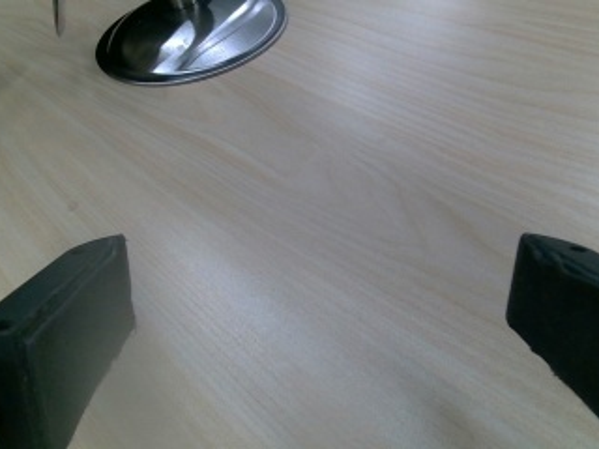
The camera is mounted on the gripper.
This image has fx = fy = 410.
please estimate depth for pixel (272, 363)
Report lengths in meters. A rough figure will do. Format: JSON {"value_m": 0.14}
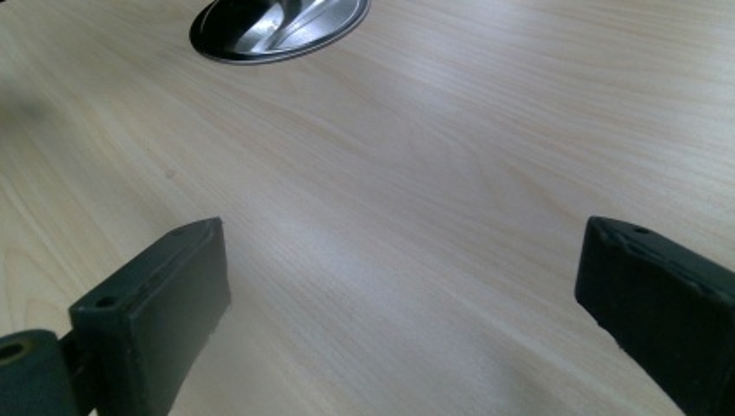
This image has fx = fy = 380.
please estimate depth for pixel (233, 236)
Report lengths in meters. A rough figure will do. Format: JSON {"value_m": 0.17}
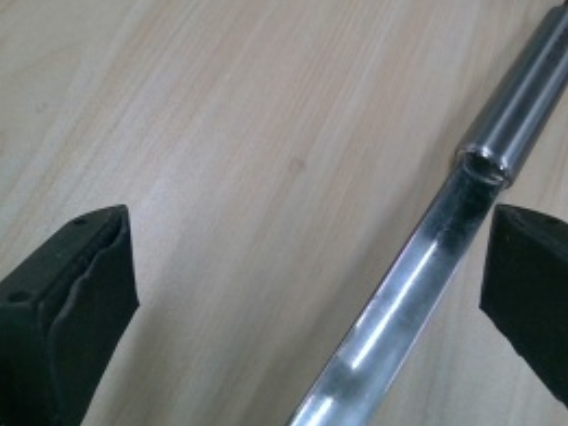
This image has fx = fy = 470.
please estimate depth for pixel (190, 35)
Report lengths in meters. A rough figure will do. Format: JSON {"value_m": 0.17}
